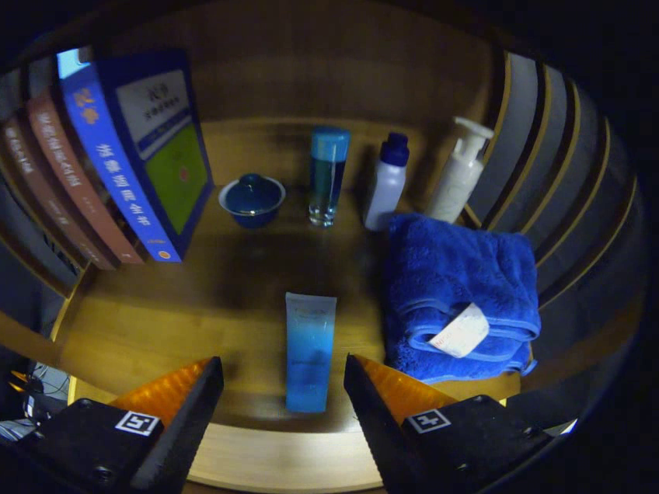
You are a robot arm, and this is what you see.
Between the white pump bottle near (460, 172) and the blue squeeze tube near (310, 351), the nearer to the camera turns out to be the blue squeeze tube.
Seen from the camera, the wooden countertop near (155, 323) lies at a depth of 196 mm.
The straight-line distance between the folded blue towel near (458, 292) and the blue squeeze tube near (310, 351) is 131 mm.
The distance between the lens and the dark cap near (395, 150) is 236 mm.
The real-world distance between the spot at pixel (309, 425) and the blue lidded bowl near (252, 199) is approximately 258 mm.
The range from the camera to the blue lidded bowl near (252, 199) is 261 mm.
